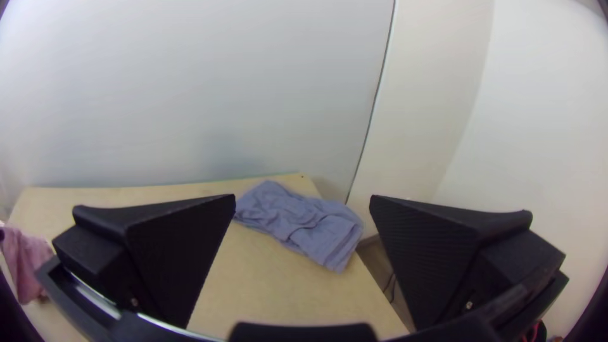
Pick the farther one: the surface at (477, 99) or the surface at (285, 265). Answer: My answer is the surface at (477, 99).
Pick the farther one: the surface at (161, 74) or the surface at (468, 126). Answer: My answer is the surface at (468, 126).
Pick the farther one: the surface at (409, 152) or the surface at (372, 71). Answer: My answer is the surface at (409, 152).
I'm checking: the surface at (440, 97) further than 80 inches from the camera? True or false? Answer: False.
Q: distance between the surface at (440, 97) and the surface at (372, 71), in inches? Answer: My estimate is 19.4 inches.
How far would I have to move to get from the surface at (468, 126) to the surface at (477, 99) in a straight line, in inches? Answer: Straight line: 7.8 inches.
